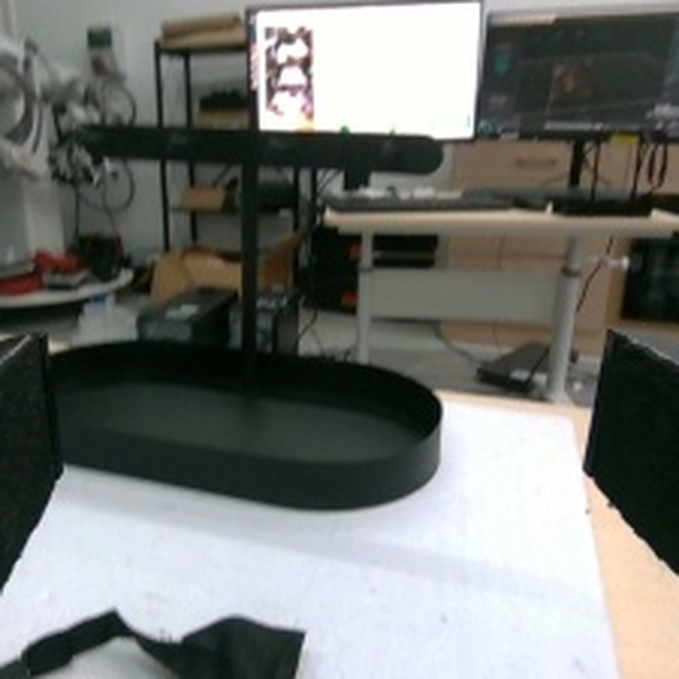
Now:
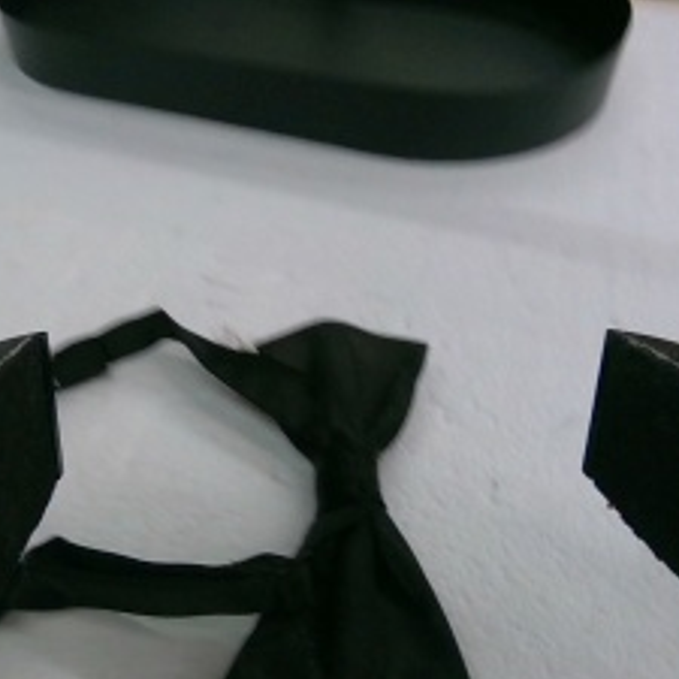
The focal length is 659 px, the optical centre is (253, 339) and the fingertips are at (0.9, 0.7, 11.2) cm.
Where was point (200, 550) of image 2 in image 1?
out of view
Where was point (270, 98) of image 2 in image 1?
[200, 466]
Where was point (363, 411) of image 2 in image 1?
out of view
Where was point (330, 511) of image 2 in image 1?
out of view
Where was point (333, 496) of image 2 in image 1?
out of view
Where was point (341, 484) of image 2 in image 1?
out of view
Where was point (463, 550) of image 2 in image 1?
out of view
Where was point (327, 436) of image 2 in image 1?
out of view
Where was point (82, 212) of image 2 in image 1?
[56, 546]
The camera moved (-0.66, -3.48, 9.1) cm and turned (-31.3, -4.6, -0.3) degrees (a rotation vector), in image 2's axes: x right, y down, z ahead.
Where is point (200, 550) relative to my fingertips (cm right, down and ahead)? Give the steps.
In image 1: out of view, so can't triangulate
Depth: about 15.4 cm
Right of the camera = (x - centre x) * depth / focal length = (200 - 253) * 15.4 / 659 = -1.2 cm
Down from the camera = (y - centre y) * depth / focal length = (550 - 339) * 15.4 / 659 = 4.9 cm
Offset = (right, down, depth) - fingertips = (-1.2, 4.9, 15.4) - (0.9, 0.7, 11.2) = (-2.1, 4.2, 4.2) cm
Between the fingers? no
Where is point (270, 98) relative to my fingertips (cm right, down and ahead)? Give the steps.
In image 1: (200, 466)
Lens distortion: small
With the camera's turn undone = (200, 466) rotated by (31.3, 4.6, 0.3) degrees = (253, 94)
Disparity in x = 253 - 270 = -17 px
Pixels from centre = 253 - 253 = 0 px
Depth = (focal length * move right - pixels from centre * move ahead) / disparity = (659 * (-0.66) - 0 * 9.1) / (-17) = (-434.94 - 0) / (-17) = -434.94 / (-17) = 25.6 cm
Right of the camera = (x - centre x) * depth / focal length = (270 - 253) * 25.6 / 659 = 0.7 cm
Down from the camera = (y - centre y) * depth / focal length = (98 - 339) * 25.6 / 659 = -9.4 cm
Offset = (right, down, depth) - fingertips = (0.7, -9.4, 25.6) - (0.9, 0.7, 11.2) = (-0.2, -10.1, 14.4) cm
Between the fingers? no
